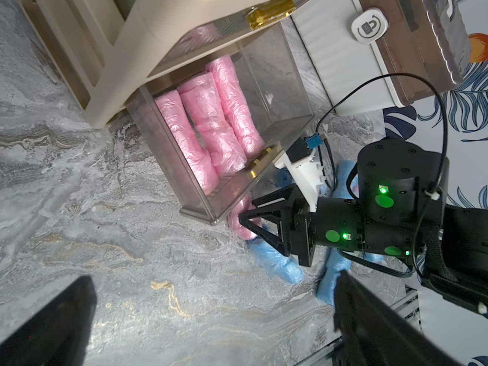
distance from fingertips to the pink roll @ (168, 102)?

approx. 18.1 centimetres

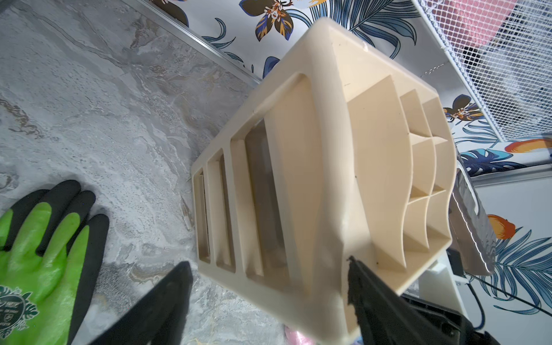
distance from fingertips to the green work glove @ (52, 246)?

approx. 25.9 centimetres

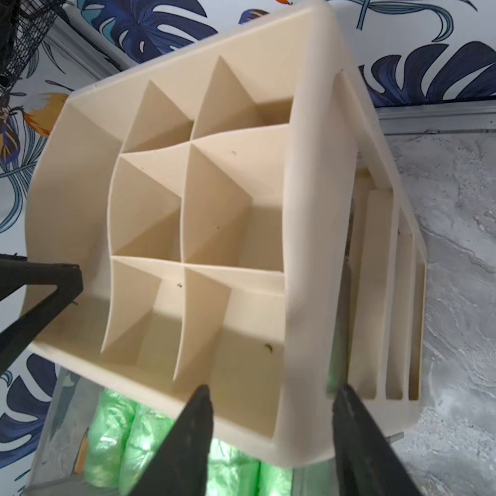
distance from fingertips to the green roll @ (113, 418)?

approx. 17.2 centimetres

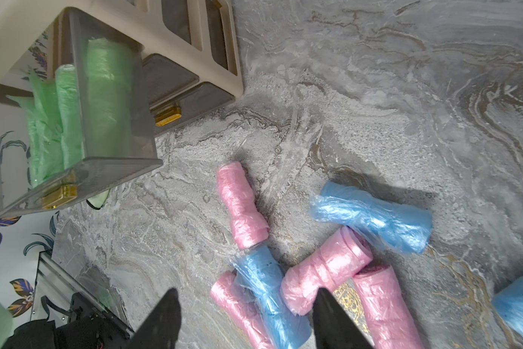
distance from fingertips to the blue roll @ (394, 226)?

approx. 18.4 centimetres

